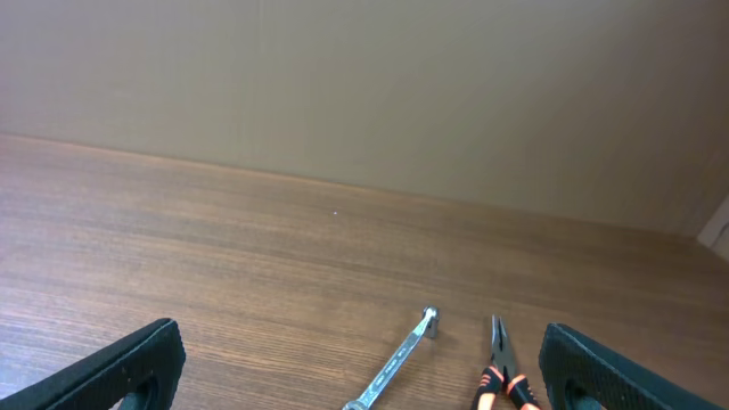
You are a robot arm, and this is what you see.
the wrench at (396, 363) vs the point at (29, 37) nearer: the wrench at (396, 363)
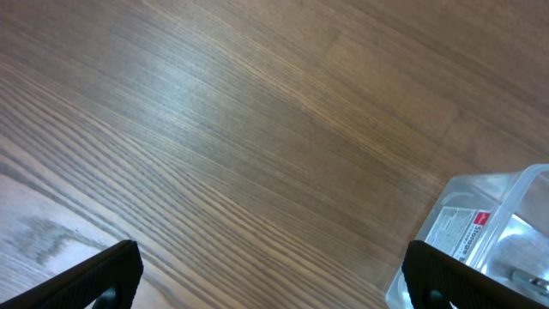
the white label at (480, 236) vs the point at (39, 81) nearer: the white label at (480, 236)
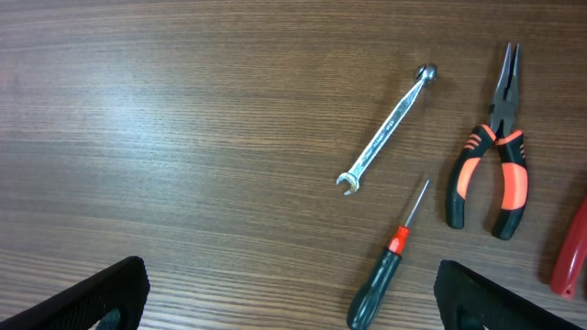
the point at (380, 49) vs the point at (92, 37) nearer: the point at (380, 49)
